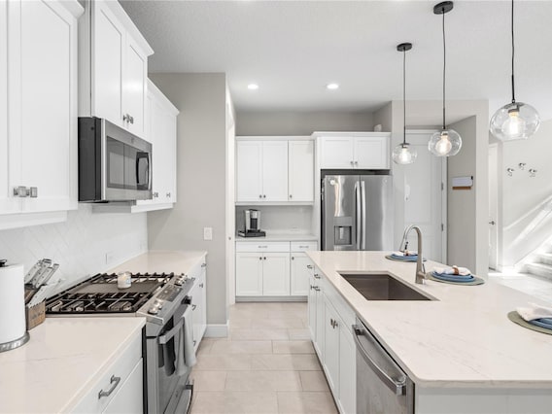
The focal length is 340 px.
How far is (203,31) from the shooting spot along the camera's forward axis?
8.82 ft

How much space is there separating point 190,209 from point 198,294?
0.92 m

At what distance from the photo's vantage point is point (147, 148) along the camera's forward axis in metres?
2.22

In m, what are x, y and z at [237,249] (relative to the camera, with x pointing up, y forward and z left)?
(-0.58, 4.68, 0.53)

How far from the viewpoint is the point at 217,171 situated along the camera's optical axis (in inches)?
137

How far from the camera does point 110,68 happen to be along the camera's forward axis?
1.73m

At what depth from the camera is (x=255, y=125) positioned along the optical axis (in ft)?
17.5

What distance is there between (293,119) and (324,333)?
360 centimetres

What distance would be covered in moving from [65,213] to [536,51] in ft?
13.1

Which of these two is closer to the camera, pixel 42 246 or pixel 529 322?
pixel 529 322

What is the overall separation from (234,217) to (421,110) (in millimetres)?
2963

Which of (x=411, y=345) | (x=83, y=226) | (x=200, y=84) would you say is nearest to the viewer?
(x=411, y=345)

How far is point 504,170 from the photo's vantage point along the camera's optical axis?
22.3 ft

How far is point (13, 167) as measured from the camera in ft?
3.62

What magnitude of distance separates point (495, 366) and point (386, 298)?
1428 mm

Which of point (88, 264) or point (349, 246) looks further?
point (349, 246)

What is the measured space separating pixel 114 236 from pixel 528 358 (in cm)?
259

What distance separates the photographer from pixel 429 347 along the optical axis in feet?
4.09

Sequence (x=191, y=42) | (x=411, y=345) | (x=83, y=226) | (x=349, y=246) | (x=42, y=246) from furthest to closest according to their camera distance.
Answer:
(x=349, y=246), (x=191, y=42), (x=83, y=226), (x=42, y=246), (x=411, y=345)

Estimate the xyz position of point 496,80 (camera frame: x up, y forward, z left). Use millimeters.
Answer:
(1419, 3926, -2457)

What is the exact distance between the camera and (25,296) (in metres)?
1.35

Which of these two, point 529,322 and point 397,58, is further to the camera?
point 397,58

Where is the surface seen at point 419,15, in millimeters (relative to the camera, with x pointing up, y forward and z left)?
(1386, 2513, -1032)
